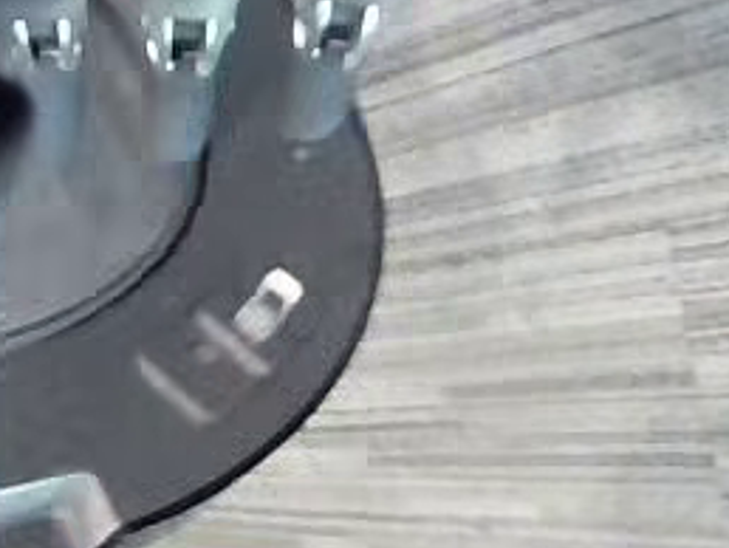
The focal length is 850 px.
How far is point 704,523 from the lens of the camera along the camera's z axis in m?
0.736

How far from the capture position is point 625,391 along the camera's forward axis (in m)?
0.707

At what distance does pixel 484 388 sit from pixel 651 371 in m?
0.132

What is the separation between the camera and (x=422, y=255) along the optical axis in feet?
2.367

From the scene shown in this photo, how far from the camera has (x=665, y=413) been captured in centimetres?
70.1

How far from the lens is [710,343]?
2.158ft

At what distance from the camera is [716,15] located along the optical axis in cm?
56.1

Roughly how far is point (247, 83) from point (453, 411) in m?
0.652

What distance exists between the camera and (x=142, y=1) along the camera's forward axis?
130mm

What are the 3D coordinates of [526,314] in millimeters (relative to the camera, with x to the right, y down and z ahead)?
(120, 32, 708)

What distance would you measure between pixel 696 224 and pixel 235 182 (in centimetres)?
51.5

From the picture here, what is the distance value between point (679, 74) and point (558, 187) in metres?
0.104

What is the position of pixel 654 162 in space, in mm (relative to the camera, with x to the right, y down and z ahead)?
(180, -72, 613)

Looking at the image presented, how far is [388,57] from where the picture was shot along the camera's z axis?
2.125 ft

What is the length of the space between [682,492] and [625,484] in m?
0.039

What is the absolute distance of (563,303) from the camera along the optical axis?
0.690 metres

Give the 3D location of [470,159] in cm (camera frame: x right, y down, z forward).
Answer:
(7.3, -8.4, 66.2)

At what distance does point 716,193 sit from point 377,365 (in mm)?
313
